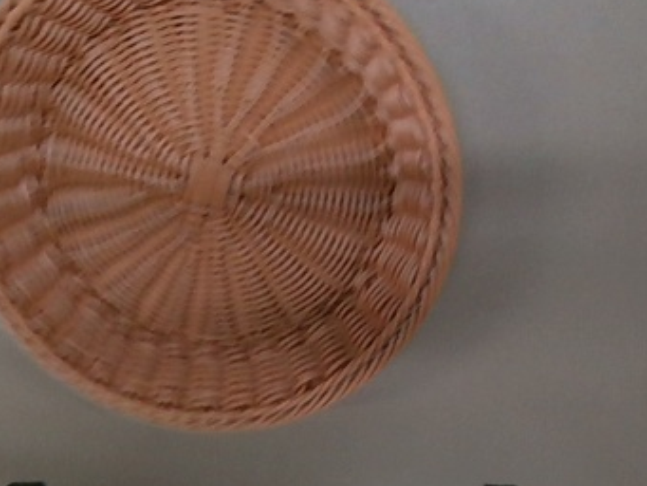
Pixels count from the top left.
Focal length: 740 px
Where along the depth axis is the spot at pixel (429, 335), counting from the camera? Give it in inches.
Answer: 19 in
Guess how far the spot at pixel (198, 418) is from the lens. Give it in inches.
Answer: 18 in
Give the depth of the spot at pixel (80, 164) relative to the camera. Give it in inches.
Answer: 18 in
